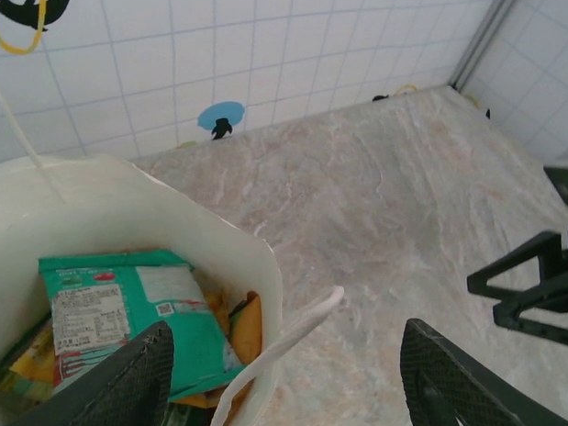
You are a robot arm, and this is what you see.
Q1. Between pixel (358, 322) and pixel (137, 197), which is at greater depth? Tell me briefly.
A1. Pixel (358, 322).

Q2. Between pixel (498, 217) and pixel (82, 272), which is at greater depth? Tell me briefly.
A2. Pixel (498, 217).

Q3. Between pixel (286, 20) and pixel (530, 173), which is at greater depth? Tell me briefly.
A3. Pixel (530, 173).

Q4. camera to pixel (371, 75) distance pls
I need it in centimeters. Tell me briefly.
A4. Estimated at 76 centimeters.

Q5. How far is pixel (286, 20) away from pixel (358, 322)? I need it in centimeters. Answer in a sentence.
A5. I'd say 47 centimeters.

